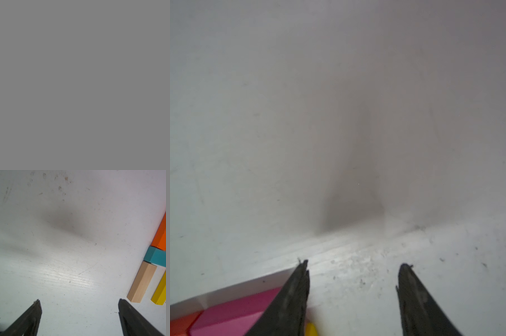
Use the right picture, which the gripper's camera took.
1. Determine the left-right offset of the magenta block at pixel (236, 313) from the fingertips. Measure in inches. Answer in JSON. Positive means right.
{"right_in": -2.5}
